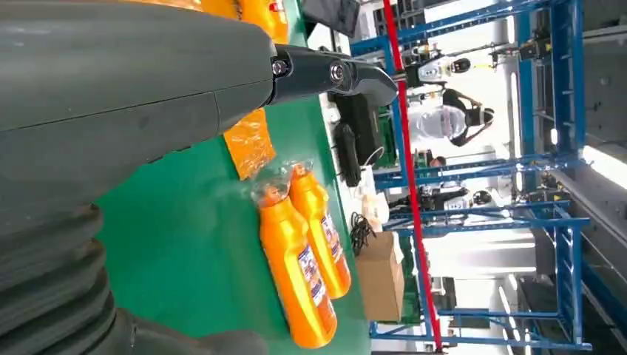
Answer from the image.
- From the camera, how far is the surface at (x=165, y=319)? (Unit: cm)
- About 29.8 cm from the camera.
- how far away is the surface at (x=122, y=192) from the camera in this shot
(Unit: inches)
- Estimated at 10.7 in.
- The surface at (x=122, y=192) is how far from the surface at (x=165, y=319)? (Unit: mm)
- roughly 127 mm
